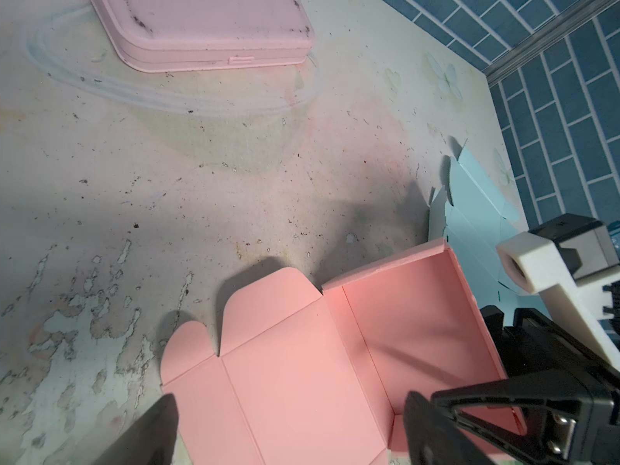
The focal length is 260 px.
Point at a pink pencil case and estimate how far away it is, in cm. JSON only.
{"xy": [175, 34], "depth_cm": 20.2}
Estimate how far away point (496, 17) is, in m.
0.552
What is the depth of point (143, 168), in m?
0.199
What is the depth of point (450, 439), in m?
0.069
